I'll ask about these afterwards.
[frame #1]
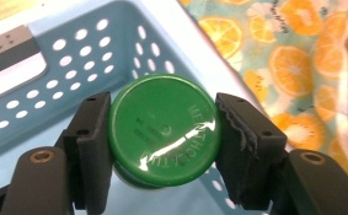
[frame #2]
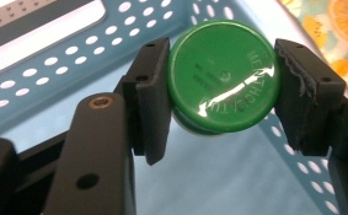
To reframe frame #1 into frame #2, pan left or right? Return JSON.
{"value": "left"}
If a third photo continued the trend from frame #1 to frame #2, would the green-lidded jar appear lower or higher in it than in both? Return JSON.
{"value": "higher"}
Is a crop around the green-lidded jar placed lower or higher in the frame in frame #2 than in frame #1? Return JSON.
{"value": "higher"}
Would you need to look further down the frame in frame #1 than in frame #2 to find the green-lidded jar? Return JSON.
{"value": "yes"}
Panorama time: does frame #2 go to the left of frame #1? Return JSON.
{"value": "yes"}
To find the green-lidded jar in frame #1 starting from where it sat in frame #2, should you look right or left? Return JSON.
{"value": "left"}
